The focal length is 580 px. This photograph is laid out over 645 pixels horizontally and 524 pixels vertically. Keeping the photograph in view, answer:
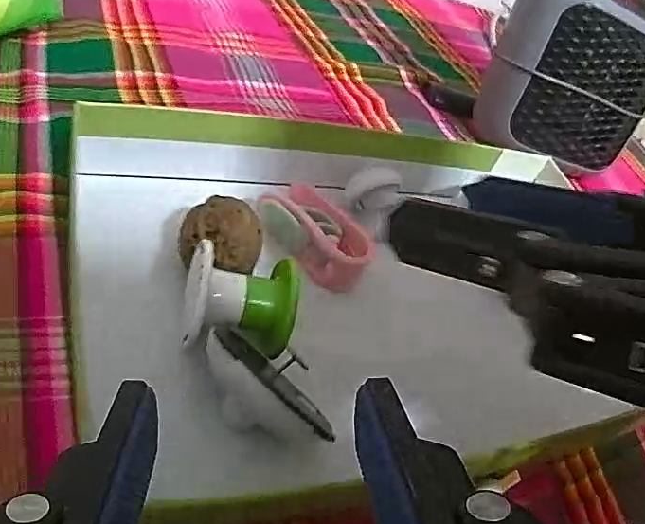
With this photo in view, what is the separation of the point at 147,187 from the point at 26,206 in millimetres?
50

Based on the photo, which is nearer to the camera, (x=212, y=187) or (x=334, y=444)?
(x=334, y=444)

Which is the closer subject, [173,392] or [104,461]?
[104,461]

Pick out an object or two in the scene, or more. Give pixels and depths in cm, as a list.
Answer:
- tray (161, 120): 20.9 cm
- green-and-white spool (246, 300): 17.4 cm

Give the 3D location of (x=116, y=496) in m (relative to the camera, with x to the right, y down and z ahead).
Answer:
(-0.031, 0.037, 0.081)

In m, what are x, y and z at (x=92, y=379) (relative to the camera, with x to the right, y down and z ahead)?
(-0.068, 0.036, 0.162)

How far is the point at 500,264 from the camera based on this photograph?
0.137 metres

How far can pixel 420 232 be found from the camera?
0.516 ft

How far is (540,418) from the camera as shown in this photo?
0.725ft

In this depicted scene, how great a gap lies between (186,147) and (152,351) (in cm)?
8.6

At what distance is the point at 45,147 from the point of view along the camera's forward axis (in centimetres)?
21.8

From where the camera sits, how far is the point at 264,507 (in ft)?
0.425

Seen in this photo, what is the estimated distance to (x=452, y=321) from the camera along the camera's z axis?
0.238 m

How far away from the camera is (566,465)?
209 mm

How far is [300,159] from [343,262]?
0.057 m

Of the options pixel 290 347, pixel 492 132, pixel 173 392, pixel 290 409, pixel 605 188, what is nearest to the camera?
pixel 290 409

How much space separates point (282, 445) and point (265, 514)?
0.038m

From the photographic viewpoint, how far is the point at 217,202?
0.194 meters
